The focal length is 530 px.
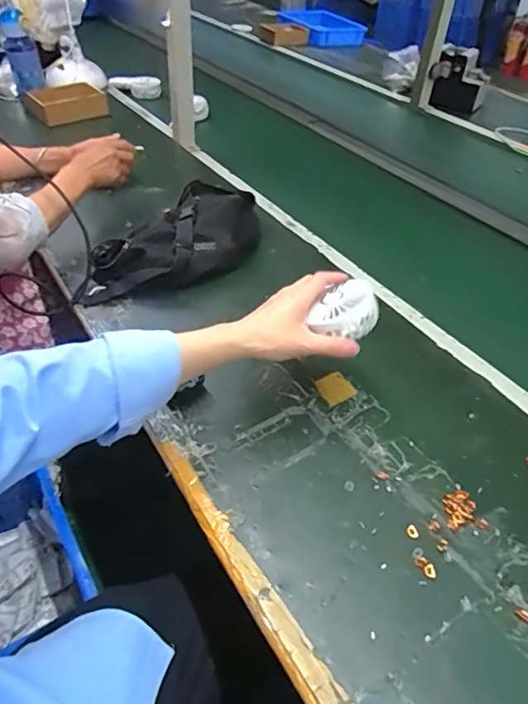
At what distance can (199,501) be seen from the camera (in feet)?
1.813

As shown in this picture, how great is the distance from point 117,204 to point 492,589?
2.877ft

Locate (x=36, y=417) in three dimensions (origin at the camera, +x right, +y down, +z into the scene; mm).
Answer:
(-197, 57, 458)

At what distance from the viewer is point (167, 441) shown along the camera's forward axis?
0.612m

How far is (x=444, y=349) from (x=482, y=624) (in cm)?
35.8

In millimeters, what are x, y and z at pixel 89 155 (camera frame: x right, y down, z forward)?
(-292, -329, 883)

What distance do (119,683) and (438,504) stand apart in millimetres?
365

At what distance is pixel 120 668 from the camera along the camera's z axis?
0.529 m

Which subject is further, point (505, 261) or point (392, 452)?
point (505, 261)

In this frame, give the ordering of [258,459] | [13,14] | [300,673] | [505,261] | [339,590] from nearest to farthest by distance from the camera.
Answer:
[300,673], [339,590], [258,459], [505,261], [13,14]

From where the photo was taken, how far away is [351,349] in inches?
22.40

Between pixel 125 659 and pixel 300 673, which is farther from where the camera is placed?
pixel 125 659

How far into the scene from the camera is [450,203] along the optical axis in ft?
3.564

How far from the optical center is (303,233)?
940mm

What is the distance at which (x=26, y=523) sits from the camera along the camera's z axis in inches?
45.91

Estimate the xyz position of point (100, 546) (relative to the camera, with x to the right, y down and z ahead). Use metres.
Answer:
(-0.420, 0.498, 1.353)

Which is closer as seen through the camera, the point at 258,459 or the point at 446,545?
the point at 446,545

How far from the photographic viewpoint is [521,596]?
485mm

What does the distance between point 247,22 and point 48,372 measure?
204.4cm

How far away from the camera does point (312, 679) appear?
0.436 meters

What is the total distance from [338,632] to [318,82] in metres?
1.614

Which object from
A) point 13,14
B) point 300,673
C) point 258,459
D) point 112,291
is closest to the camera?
point 300,673

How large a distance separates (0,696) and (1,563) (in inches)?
29.83
